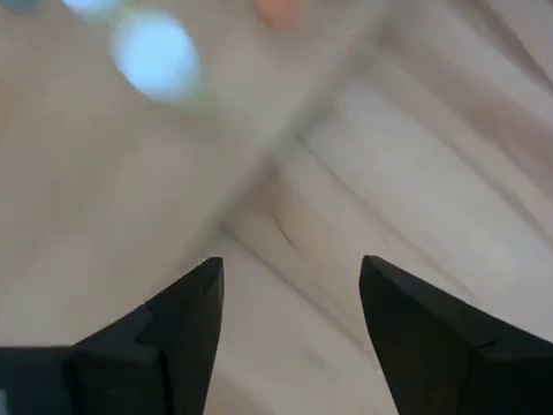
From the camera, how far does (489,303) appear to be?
0.247m

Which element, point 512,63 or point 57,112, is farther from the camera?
point 512,63

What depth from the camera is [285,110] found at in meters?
0.193

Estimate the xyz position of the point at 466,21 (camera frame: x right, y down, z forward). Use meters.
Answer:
(0.116, -0.114, 0.235)

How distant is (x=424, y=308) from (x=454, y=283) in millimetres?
195

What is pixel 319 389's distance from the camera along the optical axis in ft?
0.819

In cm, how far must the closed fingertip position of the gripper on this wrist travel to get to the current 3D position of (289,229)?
13.3

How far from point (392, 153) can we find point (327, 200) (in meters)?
0.050

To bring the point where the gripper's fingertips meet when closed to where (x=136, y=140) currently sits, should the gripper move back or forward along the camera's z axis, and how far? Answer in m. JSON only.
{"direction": "forward", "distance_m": 0.083}

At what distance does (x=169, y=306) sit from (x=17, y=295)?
175 millimetres

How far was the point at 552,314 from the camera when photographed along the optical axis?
0.814ft

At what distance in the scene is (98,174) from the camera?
0.193 m

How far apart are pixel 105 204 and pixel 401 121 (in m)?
0.182

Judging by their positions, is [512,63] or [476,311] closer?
[476,311]

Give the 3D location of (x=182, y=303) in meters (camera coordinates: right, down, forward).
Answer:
(-0.019, 0.019, 0.074)

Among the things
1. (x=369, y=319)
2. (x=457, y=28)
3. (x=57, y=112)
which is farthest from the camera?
(x=457, y=28)

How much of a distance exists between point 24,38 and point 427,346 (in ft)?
0.750

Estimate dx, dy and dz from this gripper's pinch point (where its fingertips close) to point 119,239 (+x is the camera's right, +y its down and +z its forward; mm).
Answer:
(-89, -2, 86)

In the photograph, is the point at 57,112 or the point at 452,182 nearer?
the point at 57,112

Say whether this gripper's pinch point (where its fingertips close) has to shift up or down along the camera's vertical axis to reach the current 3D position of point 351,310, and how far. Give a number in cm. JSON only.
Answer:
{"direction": "down", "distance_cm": 4.8}

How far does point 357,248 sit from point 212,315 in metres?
0.170

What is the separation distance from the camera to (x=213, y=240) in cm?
24.2

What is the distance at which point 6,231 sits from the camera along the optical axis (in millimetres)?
194

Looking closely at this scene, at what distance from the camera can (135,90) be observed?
19.1cm

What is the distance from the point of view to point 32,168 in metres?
0.193

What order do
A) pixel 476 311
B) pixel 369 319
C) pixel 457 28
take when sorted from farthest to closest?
pixel 457 28 > pixel 369 319 > pixel 476 311

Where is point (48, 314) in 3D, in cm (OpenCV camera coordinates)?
(-12.5, 5.9, 19.8)
